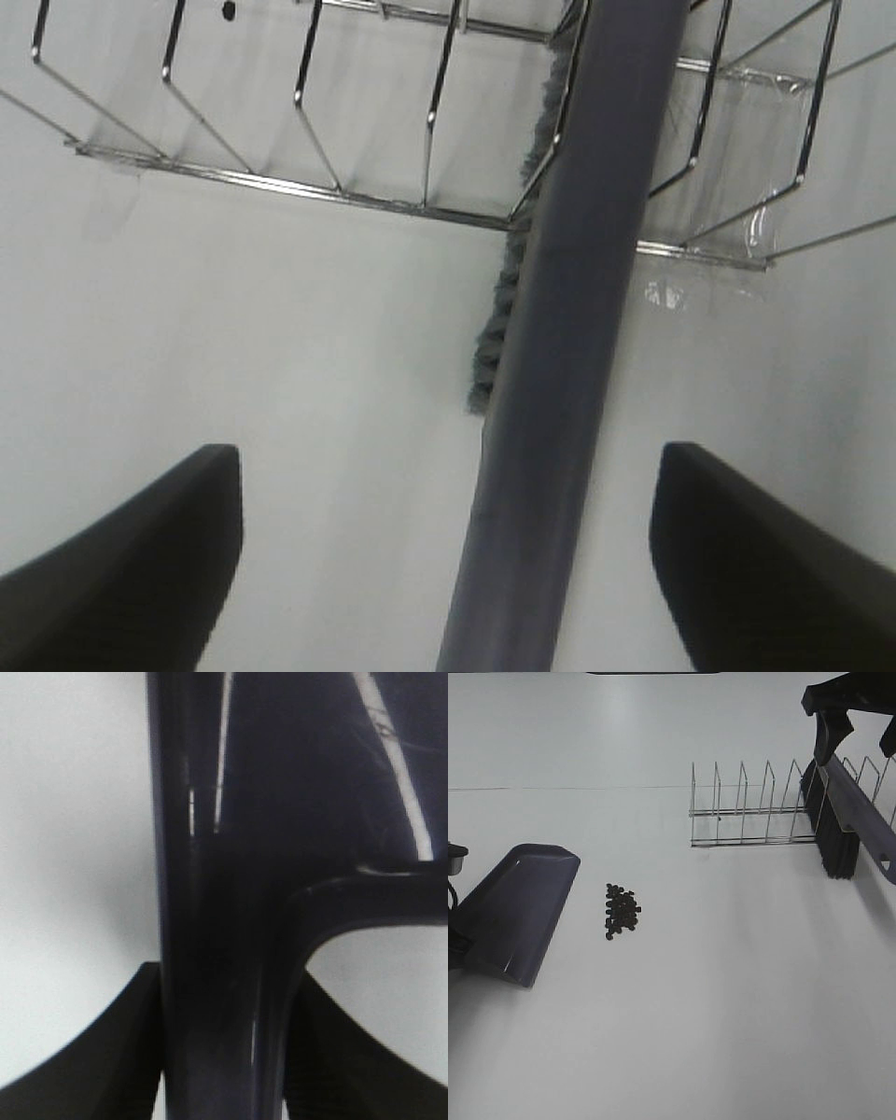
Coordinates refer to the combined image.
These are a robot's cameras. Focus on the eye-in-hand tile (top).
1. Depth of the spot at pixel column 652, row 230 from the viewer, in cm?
Depth: 32.0 cm.
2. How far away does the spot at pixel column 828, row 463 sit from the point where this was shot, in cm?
Approximately 31.4 cm.
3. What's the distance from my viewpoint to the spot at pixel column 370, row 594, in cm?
Its depth is about 31.3 cm.
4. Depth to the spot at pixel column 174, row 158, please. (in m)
Around 0.322 m.
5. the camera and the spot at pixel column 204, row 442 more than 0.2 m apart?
yes
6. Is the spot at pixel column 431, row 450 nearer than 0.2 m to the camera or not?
no
